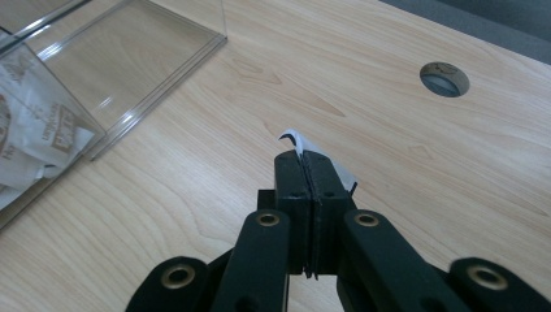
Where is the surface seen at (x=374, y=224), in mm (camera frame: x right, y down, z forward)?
(25, 17, 70)

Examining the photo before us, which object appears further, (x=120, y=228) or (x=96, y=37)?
(x=96, y=37)

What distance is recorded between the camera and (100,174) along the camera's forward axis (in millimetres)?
235

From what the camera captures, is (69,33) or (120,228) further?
(69,33)

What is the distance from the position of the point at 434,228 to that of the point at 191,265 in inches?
8.29

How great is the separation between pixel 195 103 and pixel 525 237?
0.294 metres

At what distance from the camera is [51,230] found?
0.696 ft

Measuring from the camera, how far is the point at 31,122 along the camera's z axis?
203 mm

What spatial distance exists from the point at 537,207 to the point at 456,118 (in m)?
0.094

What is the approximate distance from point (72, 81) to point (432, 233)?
1.184 feet

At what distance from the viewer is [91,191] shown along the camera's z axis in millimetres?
228

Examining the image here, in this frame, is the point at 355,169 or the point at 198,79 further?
the point at 198,79

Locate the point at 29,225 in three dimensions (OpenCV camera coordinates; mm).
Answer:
(-187, 53, 214)

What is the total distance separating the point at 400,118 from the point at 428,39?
0.124 metres

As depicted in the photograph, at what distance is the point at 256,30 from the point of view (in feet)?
1.065

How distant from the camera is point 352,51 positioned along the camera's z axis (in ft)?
1.012

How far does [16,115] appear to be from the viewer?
7.70 inches

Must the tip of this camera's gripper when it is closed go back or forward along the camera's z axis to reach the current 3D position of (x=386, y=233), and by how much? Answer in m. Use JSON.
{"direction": "back", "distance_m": 0.046}

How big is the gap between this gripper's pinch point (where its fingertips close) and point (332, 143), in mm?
146

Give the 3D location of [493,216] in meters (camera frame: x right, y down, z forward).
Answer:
(0.171, 0.048, 0.219)

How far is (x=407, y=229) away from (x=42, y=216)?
0.282 metres

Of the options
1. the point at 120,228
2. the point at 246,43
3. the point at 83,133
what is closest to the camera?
the point at 120,228

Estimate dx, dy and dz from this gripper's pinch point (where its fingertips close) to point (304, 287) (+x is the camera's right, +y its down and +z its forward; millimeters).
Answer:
(12, 84, 81)

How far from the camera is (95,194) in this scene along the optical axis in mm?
226

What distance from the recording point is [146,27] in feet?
1.073

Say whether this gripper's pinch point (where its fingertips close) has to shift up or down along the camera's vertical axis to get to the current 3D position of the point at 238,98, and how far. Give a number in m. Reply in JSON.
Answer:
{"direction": "up", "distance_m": 0.063}

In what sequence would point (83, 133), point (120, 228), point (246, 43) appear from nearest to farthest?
point (120, 228) → point (83, 133) → point (246, 43)
